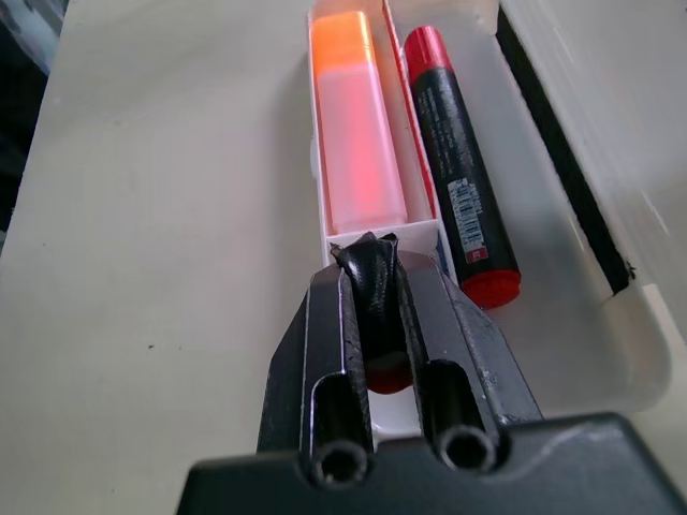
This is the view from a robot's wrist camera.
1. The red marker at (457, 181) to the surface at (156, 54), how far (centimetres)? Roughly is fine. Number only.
18
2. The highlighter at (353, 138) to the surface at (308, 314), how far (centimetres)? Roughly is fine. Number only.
9
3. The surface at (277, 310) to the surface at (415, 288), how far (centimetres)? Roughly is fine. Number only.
7
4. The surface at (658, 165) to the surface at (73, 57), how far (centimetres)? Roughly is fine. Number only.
27
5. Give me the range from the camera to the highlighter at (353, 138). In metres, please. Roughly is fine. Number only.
0.15
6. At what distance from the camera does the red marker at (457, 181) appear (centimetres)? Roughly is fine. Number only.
13
